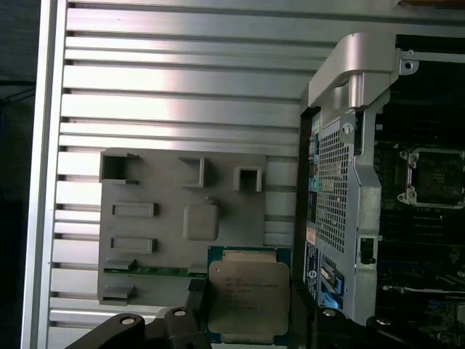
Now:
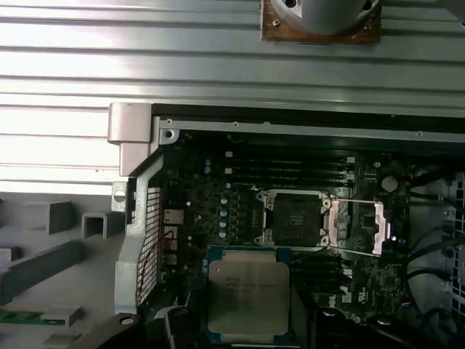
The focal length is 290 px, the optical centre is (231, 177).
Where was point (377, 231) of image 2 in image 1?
out of view
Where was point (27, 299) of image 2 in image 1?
[167, 255]
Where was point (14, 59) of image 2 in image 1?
[151, 18]
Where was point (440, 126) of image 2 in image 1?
out of view
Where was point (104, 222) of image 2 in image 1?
[259, 175]
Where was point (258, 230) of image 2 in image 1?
[401, 187]
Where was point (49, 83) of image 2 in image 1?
[185, 41]
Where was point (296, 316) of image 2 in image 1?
on the gripper
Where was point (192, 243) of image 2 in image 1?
hidden
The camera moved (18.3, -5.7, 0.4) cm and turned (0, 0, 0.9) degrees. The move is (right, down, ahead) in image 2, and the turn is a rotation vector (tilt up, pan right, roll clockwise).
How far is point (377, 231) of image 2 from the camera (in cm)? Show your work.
In image 1: out of view, so can't triangulate
Depth ~ 31.8 cm
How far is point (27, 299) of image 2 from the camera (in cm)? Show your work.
In image 1: (167, 255)
Lens distortion: small
Corrected for the turn = (167, 255) rotated by (0, 0, -0.9) degrees = (168, 256)
Disparity in x = 168 - 27 = 141 px
Pixels from centre = 168 - 231 = -63 px
Depth = (focal length * move right - pixels from centre * move ahead) / disparity = (290 * 18.3 - (-63) * 0.4) / 141 = (5307 - (-25.2)) / 141 = 5332.2 / 141 = 37.8 cm
